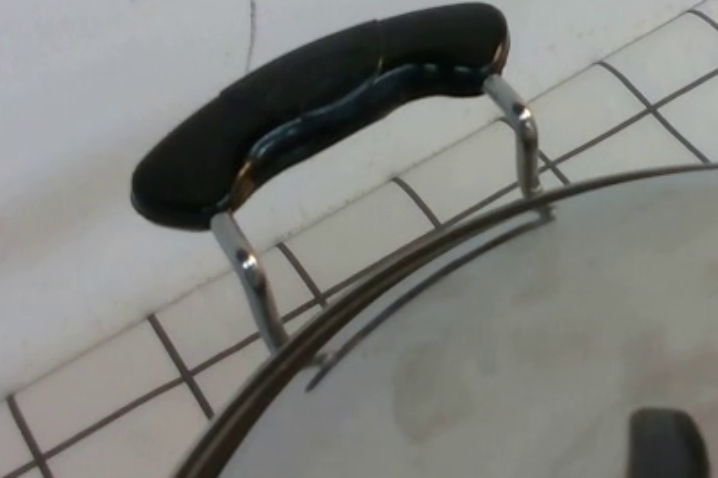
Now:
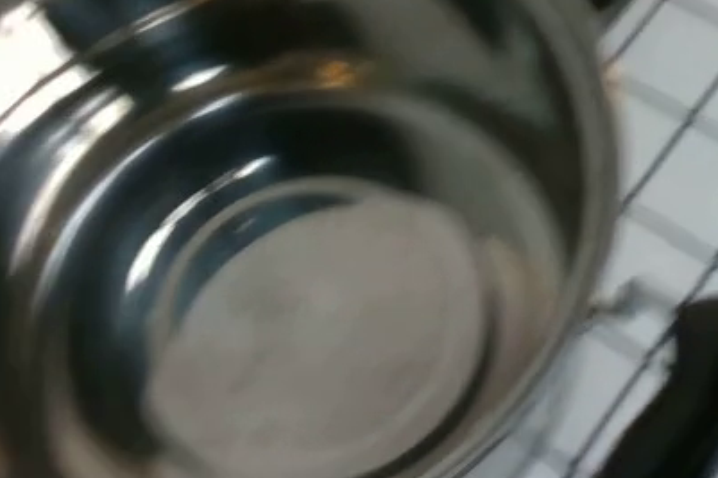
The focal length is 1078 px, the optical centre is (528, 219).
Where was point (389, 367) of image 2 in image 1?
out of view
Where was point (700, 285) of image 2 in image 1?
out of view
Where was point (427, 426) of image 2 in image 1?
out of view
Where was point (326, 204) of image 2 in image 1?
out of view
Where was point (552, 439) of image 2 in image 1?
out of view
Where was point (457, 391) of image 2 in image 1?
out of view
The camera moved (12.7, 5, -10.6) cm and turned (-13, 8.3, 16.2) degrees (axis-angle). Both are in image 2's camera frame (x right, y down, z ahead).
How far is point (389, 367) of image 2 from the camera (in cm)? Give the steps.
Match in image 1: out of view, so can't triangulate
Depth ~ 40.1 cm
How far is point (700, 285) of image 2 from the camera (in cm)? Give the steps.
Match in image 1: out of view, so can't triangulate
Depth ~ 40.7 cm
